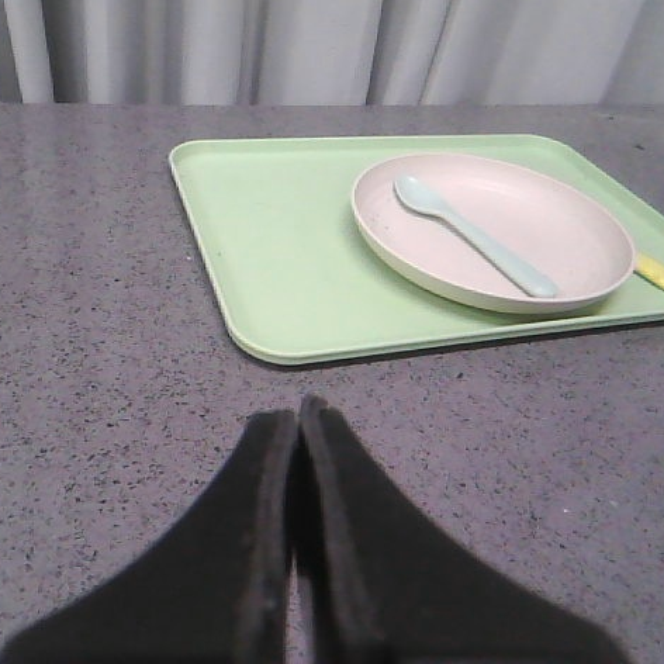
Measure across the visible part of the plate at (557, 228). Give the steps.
True size ≈ 19.1 cm
Edges: (352, 203), (633, 266)
Size in pixels = √((633 - 352)² + (266 - 203)²) = 288 px
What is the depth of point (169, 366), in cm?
36.9
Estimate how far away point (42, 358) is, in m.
0.36
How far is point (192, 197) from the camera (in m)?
0.51
